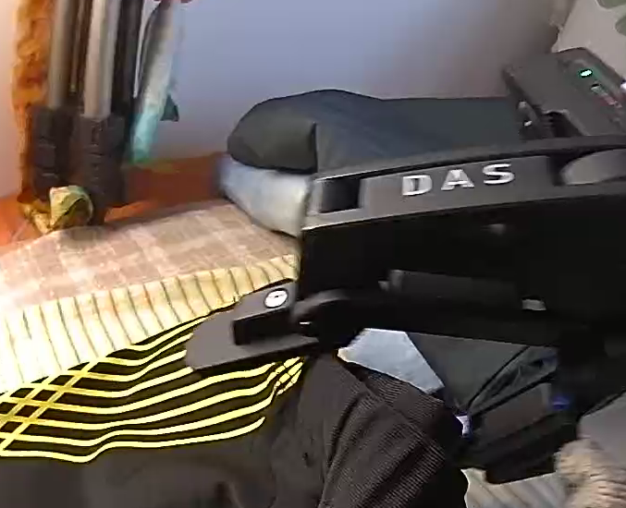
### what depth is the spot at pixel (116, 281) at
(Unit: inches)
About 11.7 inches.

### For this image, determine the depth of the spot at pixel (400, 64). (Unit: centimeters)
Close to 54.7 centimeters.

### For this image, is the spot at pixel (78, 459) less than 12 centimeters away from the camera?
no

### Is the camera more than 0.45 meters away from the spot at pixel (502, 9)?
yes

